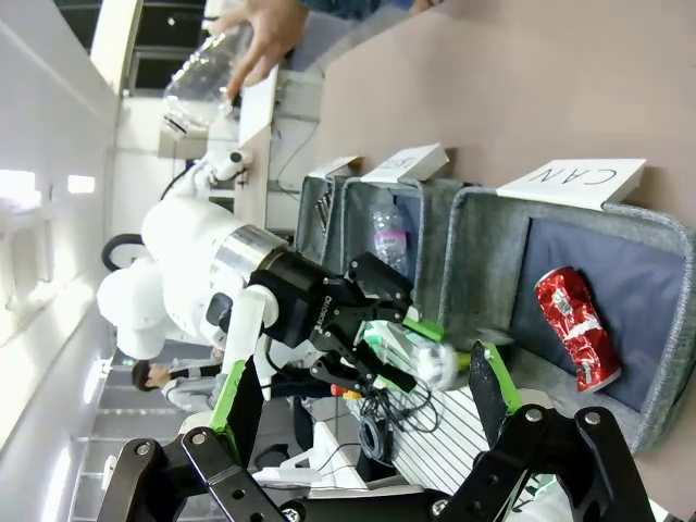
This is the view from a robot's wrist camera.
Input: Which one's nearer, the surface at column 284, row 215 or the surface at column 363, row 114?
Output: the surface at column 363, row 114
Input: Tell which is farther away: the surface at column 495, row 306 or the surface at column 431, row 402.
Output: the surface at column 431, row 402
Input: how far is it the surface at column 363, row 114 to the surface at column 495, row 306
Output: 60.2 cm
Input: Could you check which is nearer to the camera, the surface at column 411, row 272 or the surface at column 146, row 106?
Output: the surface at column 411, row 272
